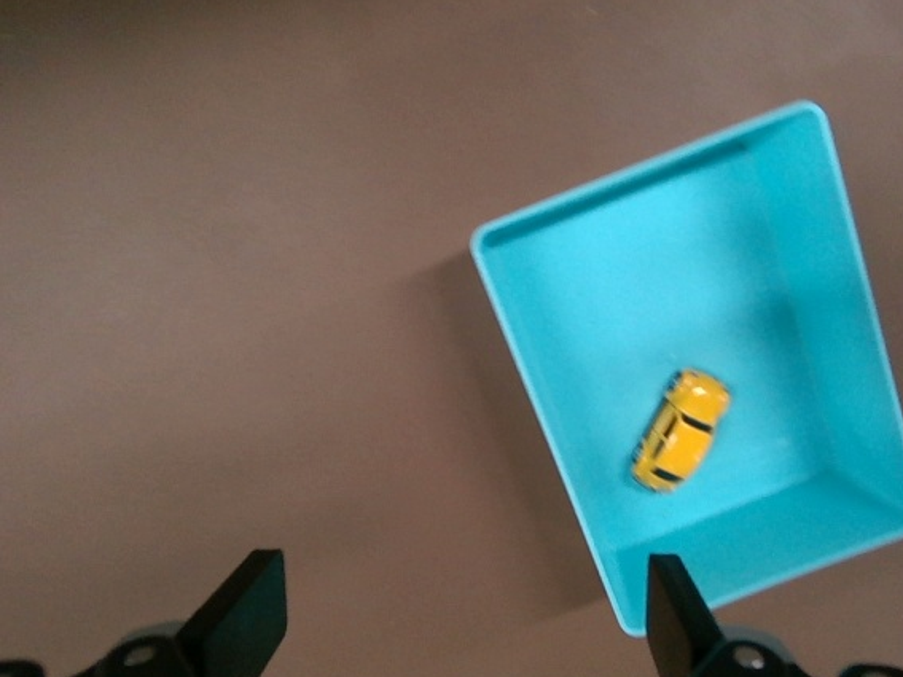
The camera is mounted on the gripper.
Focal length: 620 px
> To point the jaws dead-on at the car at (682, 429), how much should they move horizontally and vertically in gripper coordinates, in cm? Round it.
You'd move 15 centimetres to the right and 5 centimetres down.
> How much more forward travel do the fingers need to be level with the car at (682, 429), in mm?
Something like 333 millimetres.
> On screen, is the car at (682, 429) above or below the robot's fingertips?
In the image, the car at (682, 429) is above the robot's fingertips.
